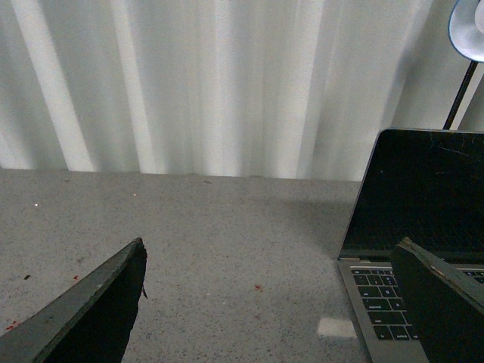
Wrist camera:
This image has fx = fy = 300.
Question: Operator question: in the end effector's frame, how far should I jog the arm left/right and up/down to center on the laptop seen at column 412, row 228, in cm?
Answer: right by 21.5, down by 17.4

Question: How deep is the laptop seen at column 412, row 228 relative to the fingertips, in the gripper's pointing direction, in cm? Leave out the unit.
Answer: 23.5

